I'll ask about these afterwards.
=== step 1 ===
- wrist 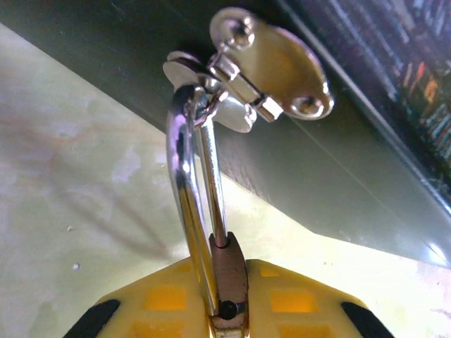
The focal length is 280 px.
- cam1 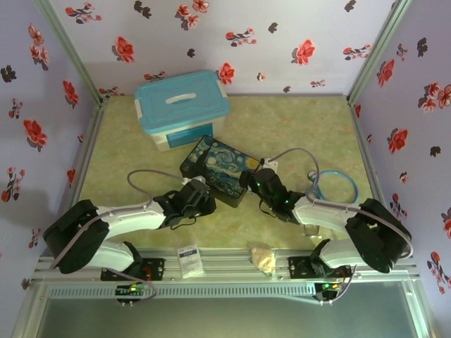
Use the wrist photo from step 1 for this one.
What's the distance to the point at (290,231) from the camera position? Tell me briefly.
That's 0.15 meters.
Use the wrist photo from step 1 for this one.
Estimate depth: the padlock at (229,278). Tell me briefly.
Close to 0.08 meters.
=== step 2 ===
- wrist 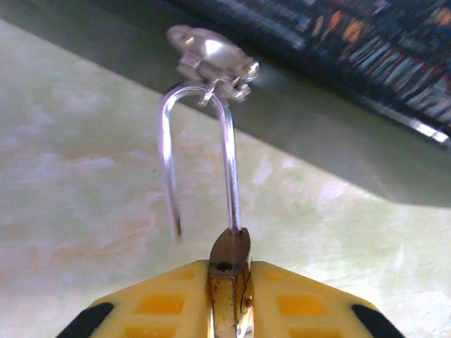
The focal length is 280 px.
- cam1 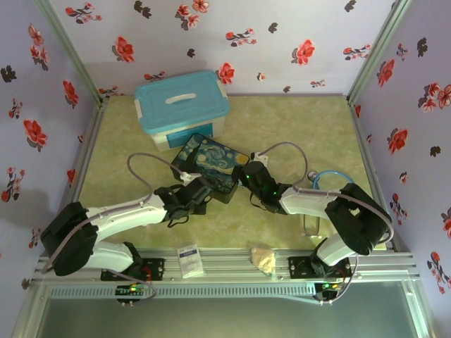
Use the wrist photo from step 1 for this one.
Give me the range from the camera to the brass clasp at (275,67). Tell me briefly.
Estimated at 0.05 meters.
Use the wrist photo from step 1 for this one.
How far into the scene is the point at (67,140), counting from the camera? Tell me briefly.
Roughly 0.10 meters from the viewpoint.
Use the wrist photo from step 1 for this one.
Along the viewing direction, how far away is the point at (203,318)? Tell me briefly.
Close to 0.06 meters.
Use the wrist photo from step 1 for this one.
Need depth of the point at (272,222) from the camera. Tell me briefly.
About 0.14 meters from the camera.
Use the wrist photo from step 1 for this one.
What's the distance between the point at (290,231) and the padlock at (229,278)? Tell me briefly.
Estimated: 0.08 meters.
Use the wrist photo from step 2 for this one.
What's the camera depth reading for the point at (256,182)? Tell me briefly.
It's about 0.15 meters away.
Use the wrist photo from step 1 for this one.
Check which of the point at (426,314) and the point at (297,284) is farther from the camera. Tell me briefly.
the point at (426,314)
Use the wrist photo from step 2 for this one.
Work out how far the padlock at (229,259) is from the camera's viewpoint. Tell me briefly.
Roughly 0.08 meters.
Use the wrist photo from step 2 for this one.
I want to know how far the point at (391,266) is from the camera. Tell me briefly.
Roughly 0.15 meters.
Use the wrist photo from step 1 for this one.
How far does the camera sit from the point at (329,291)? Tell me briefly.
Close to 0.07 meters.
